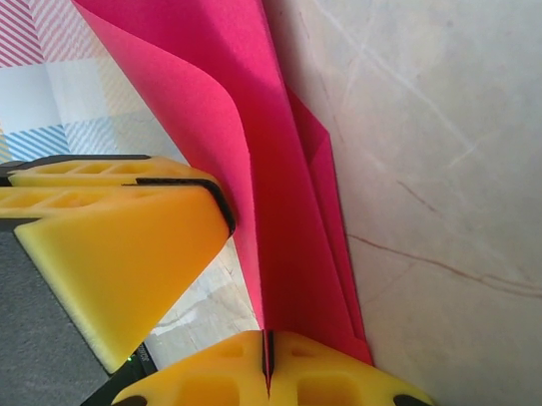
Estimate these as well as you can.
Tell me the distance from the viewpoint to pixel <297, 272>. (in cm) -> Around 7.9 centimetres.
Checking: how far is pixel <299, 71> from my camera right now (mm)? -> Roughly 67 millimetres.
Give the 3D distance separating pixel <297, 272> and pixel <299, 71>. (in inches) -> approx 1.5 inches
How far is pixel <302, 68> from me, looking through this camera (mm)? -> Close to 66 millimetres.
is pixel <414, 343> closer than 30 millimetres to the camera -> no
